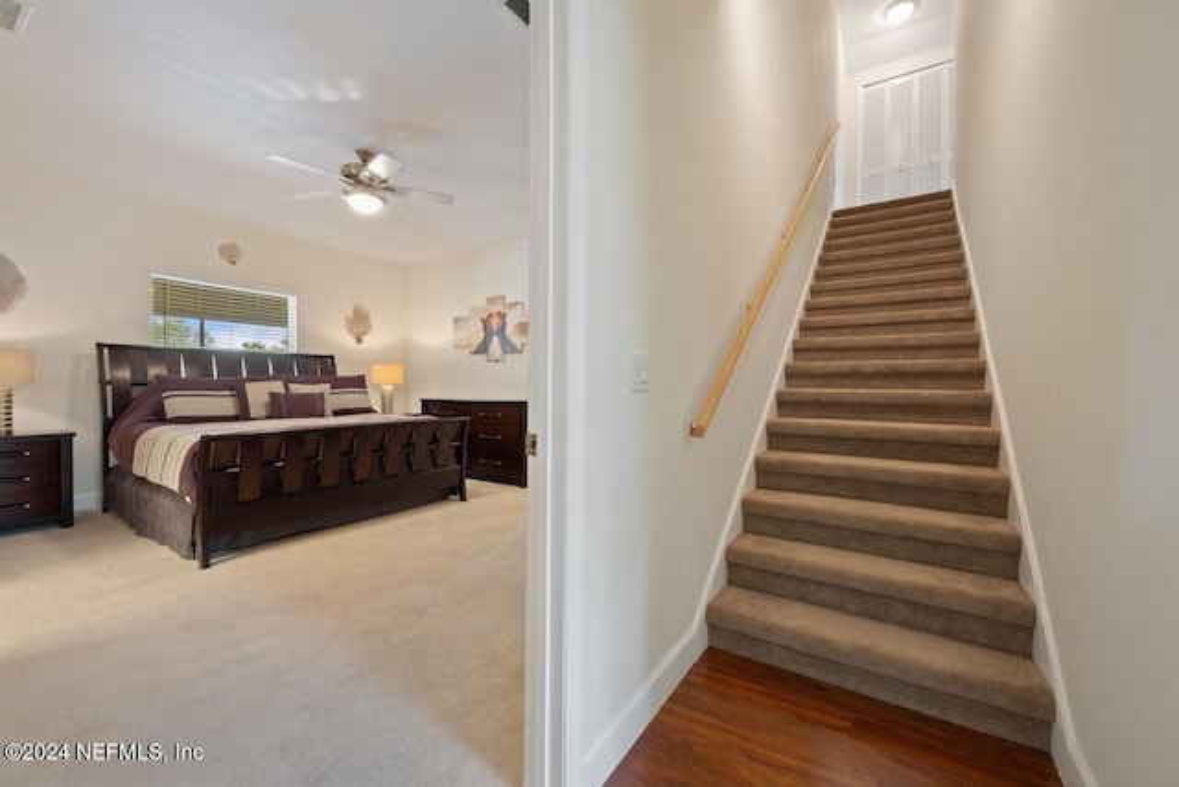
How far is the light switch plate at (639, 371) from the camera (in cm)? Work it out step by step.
Opposite edges: (639, 353), (639, 393)
Actual size ≈ 12.1 cm
Size in the image = 393 − 353 = 40 px
Focal length ≈ 480 px
Distance from the camera = focal length × actual size / size in the image = 480 × 12.1 / 40 = 145.2 cm
